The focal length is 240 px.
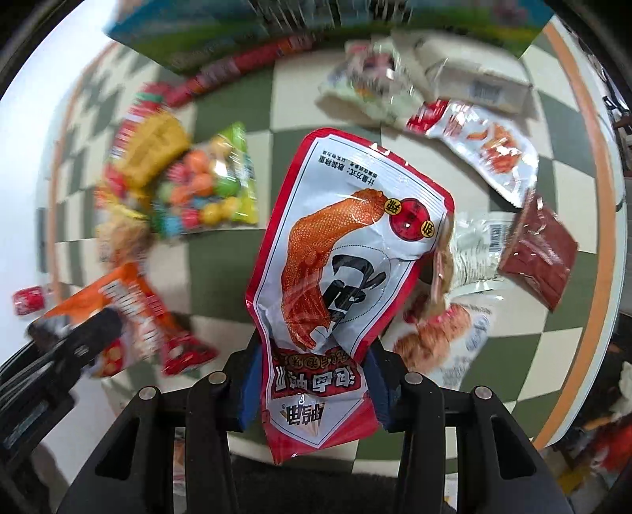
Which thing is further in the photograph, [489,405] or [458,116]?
[458,116]

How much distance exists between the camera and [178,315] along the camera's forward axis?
0.810 feet

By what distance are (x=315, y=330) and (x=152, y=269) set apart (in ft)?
0.79

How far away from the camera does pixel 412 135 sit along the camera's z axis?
0.17 metres

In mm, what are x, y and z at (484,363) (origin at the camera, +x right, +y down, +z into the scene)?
(167, 93, 183)

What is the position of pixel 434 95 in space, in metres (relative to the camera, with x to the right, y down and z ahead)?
(0.097, -0.141, 0.143)

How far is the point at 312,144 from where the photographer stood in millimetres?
91

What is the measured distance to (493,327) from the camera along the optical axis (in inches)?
6.95

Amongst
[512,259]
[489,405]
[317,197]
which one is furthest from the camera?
[512,259]

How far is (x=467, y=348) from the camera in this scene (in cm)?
18.2

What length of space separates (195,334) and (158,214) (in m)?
0.14

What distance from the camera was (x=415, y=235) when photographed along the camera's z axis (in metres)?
0.10

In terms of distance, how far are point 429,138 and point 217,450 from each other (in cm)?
22.7

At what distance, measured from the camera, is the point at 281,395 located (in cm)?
11.3

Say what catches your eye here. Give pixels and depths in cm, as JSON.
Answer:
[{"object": "red-and-white packet", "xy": [347, 257], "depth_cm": 10.0}]

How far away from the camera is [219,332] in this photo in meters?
0.24
